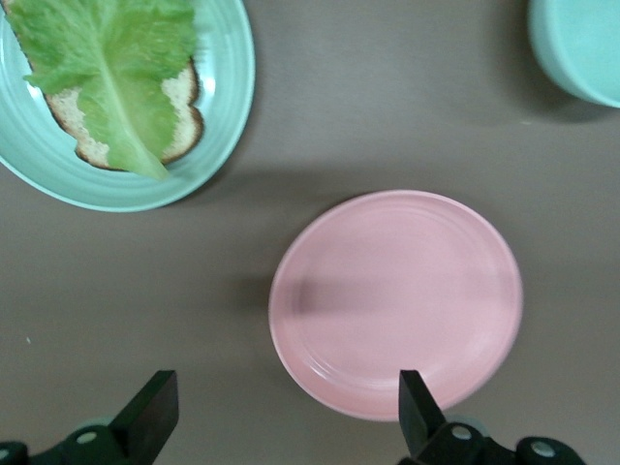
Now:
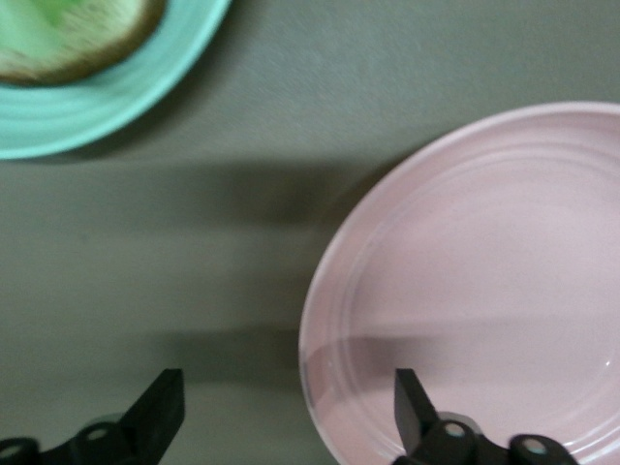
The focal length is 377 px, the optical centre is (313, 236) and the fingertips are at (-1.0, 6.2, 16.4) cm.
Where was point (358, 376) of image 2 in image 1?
[301, 305]
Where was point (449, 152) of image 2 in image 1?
[365, 204]
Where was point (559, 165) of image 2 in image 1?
[423, 218]
